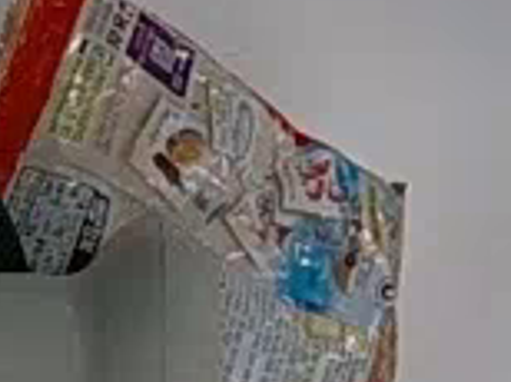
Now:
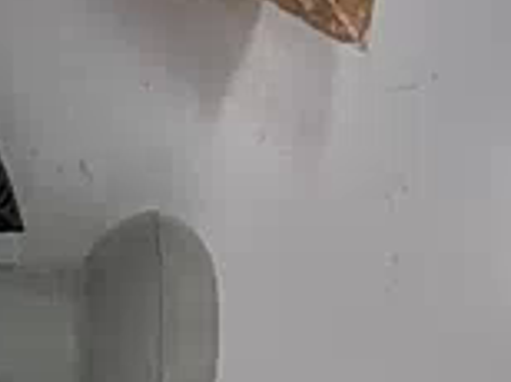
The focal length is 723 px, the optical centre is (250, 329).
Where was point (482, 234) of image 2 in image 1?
out of view
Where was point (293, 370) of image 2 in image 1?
out of view
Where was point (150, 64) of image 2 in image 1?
out of view
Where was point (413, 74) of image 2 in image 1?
out of view
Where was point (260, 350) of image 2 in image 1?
out of view
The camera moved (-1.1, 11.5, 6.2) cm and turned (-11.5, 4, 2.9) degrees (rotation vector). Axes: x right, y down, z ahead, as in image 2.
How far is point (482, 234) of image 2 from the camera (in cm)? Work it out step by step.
Match in image 1: out of view, so can't triangulate
Estimated depth ≈ 39.4 cm
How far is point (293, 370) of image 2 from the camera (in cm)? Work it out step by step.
Match in image 1: out of view, so can't triangulate
Estimated depth ≈ 30.1 cm
